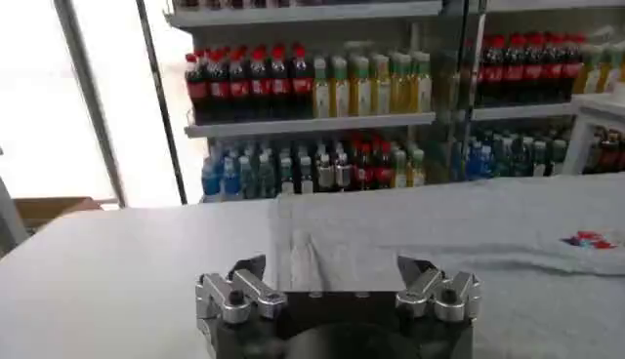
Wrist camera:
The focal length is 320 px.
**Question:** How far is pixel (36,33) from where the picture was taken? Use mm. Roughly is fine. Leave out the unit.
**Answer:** 1570

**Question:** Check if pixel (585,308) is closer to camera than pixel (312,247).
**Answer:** Yep

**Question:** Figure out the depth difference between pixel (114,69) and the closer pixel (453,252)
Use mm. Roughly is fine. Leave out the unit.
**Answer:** 1327

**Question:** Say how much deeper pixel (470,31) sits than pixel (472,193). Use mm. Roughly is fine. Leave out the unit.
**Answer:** 537

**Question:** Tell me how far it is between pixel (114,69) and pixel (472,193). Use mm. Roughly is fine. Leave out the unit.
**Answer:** 1825

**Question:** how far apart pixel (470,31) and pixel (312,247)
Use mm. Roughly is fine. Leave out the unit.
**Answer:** 942

